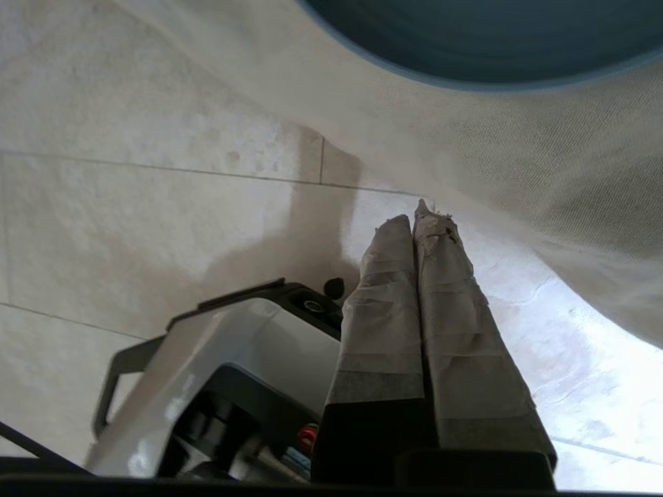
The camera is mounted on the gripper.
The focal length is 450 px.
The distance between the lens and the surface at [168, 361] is 22.1 in.
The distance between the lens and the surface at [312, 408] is 19.5 in.
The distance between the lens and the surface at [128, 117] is 32.7 in.
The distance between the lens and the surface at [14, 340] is 43.0 in.
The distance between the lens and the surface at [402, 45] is 6.0 in.
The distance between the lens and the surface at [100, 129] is 34.0 in.
